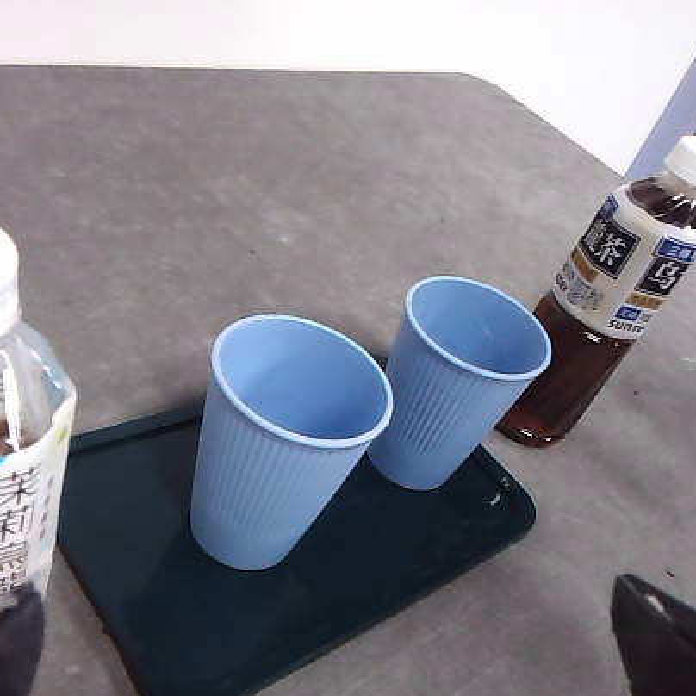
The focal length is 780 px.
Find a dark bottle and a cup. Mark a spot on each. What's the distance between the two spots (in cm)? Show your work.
Dark bottle: at (648, 233), depth ≈ 42.0 cm
Cup: at (457, 388), depth ≈ 40.4 cm
Difference in the image plane ≈ 13.4 cm
Depth difference = 42.0 - 40.4 = 1.6 cm
Distance = √(difference in the image plane² + depth difference²) = √(13.4² + 1.6²) = 13.5 cm
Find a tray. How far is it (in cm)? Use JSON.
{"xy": [207, 633], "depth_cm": 36.2}
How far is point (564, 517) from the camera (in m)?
0.503
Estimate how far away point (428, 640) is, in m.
0.402
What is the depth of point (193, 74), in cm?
80.5
